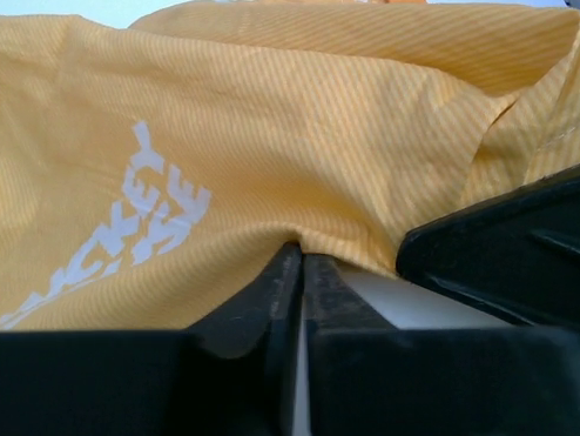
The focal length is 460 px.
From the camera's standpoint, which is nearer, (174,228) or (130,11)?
(174,228)

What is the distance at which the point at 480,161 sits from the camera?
0.122 m

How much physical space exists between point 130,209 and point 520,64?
165 mm

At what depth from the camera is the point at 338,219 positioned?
0.145 meters

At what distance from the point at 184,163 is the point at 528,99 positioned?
13.0cm

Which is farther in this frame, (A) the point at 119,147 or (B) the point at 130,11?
(B) the point at 130,11

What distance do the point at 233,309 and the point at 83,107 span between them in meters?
0.177

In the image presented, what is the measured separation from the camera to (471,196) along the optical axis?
122mm

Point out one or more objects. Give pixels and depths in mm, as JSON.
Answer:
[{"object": "pillowcase", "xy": [238, 139], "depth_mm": 169}]

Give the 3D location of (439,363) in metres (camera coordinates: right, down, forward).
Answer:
(0.011, 0.010, 0.032)

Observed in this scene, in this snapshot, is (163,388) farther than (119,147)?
No

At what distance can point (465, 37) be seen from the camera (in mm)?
131

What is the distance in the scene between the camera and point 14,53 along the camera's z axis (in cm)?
24.5

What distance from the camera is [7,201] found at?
246 millimetres

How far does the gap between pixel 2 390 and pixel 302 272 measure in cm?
9.8

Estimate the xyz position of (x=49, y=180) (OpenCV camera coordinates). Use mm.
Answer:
(-124, -20, 245)

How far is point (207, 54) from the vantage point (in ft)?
0.604

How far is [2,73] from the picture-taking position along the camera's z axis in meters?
0.249
